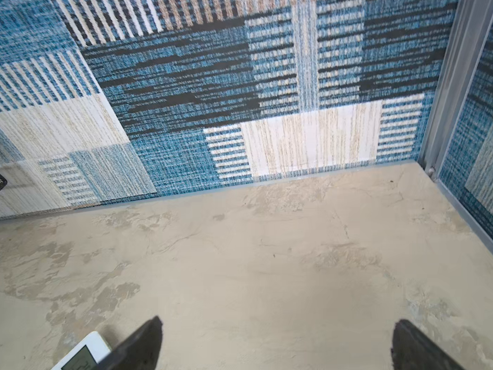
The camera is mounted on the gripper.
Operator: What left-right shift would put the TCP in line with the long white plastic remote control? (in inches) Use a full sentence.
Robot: With respect to the gripper tips, the lateral displacement of the long white plastic remote control is 8.3in to the left.
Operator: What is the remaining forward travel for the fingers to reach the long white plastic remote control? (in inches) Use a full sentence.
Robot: Only counting the approach direction, the long white plastic remote control is forward of the fingertip plane by 4.2in.
